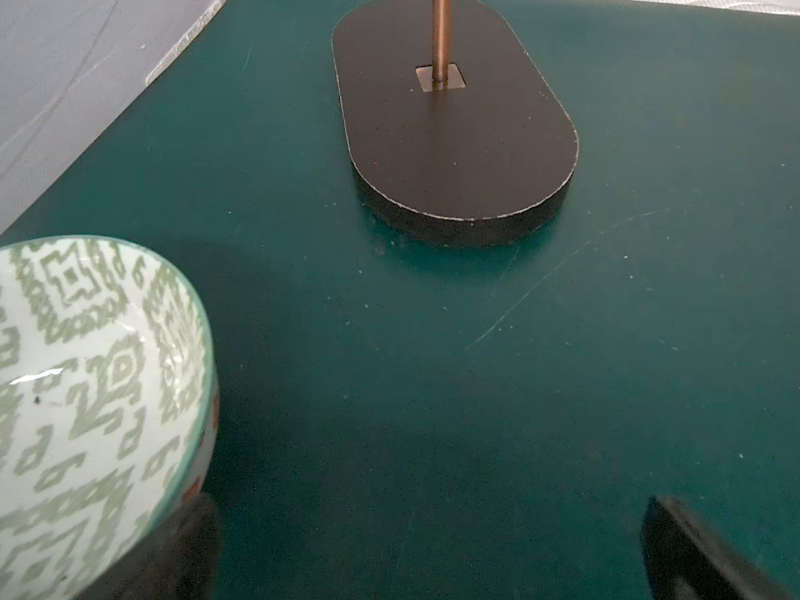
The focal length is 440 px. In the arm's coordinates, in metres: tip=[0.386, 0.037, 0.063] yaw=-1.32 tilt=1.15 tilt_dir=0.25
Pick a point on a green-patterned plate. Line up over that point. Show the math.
Green-patterned plate: at (15, 400)
Going straight down, the gripper lands at: (432, 564)
Gap right in the image: about -0.143 m
Gap up in the image: about 0.045 m
Image right, in the arm's axes = (cos(yaw), sin(yaw)) = (cos(-1.32), sin(-1.32)) = (0.248, -0.969)
Image up, in the arm's axes = (-sin(yaw), cos(yaw)) = (0.969, 0.248)
Move = gap right * image right + gap up * image up = -0.143 * (0.248, -0.969) + 0.045 * (0.969, 0.248) = (0.008, 0.150) m
Target = tip + move = (0.386, 0.037) + (0.008, 0.150) = (0.394, 0.187) m
Distance to move = sqrt(0.008^2 + 0.150^2) = 0.150 m
Lined up before moving (within 0.02 m)? 0.150 >= 0.02, so no
